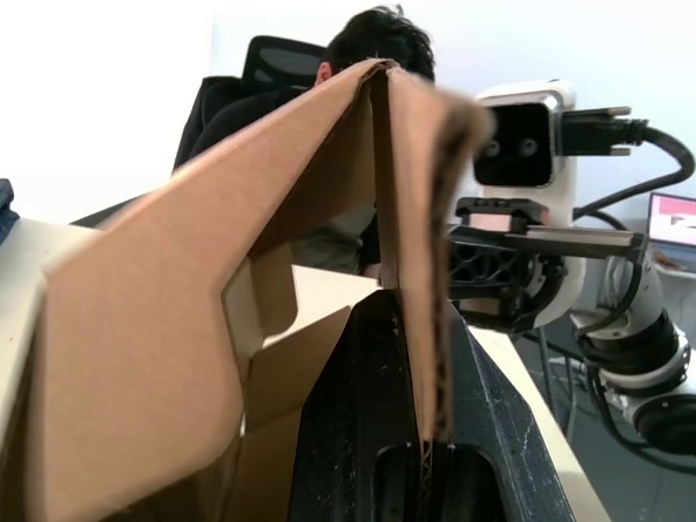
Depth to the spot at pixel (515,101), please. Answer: About 20.4 cm
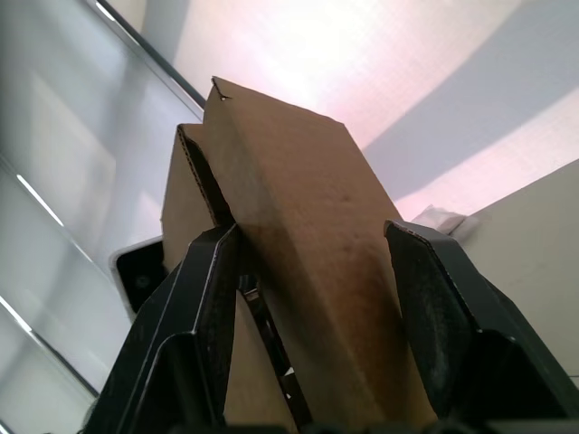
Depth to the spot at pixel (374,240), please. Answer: About 10.5 cm
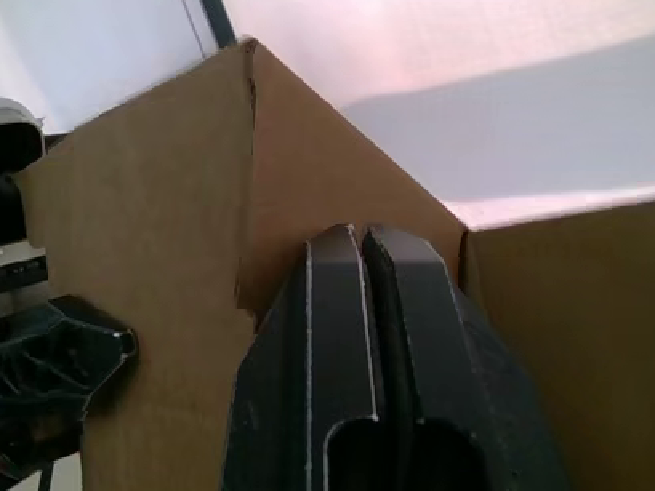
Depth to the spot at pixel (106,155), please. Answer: About 13.2 cm
